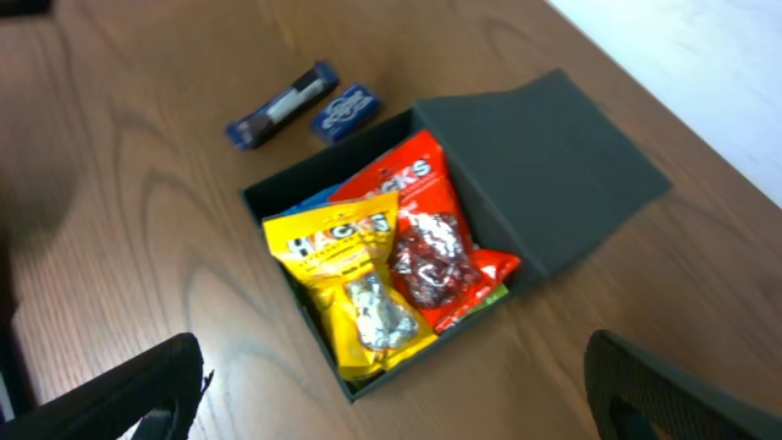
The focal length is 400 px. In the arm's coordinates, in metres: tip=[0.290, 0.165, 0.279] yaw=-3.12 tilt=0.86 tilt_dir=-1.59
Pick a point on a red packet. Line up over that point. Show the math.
Red packet: pixel (446, 273)
Spot straight below the gripper: (375, 387)
Gap right in the picture ~ 0.060 m
Gap up in the picture ~ 0.093 m
Picture right, in the arm's axes = (cos(yaw), sin(yaw)) = (cos(-3.12), sin(-3.12)) = (-1.000, -0.022)
Picture up, in the arm's axes = (-sin(yaw), cos(yaw)) = (0.022, -1.000)
Move = gap right * picture right + gap up * picture up = 0.060 * (-1.000, -0.022) + 0.093 * (0.022, -1.000) = (-0.058, -0.094) m
Goal = tip + move = (0.290, 0.165) + (-0.058, -0.094) = (0.232, 0.071) m
Distance to move = sqrt((-0.058)**2 + (-0.094)**2) = 0.110 m
Lined up before moving (within 0.02 m)? 0.110 >= 0.02, so no
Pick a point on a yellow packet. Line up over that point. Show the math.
Yellow packet: pixel (332, 240)
Spot straight below the gripper: (375, 387)
Gap right in the picture ~ -0.036 m
Gap up in the picture ~ 0.109 m
Picture right, in the arm's axes = (cos(yaw), sin(yaw)) = (cos(-3.12), sin(-3.12)) = (-1.000, -0.022)
Picture up, in the arm's axes = (-sin(yaw), cos(yaw)) = (0.022, -1.000)
Move = gap right * picture right + gap up * picture up = -0.036 * (-1.000, -0.022) + 0.109 * (0.022, -1.000) = (0.038, -0.108) m
Goal = tip + move = (0.290, 0.165) + (0.038, -0.108) = (0.328, 0.057) m
Distance to move = sqrt(0.038**2 + (-0.108)**2) = 0.114 m
Lined up before moving (within 0.02 m)? 0.114 >= 0.02, so no
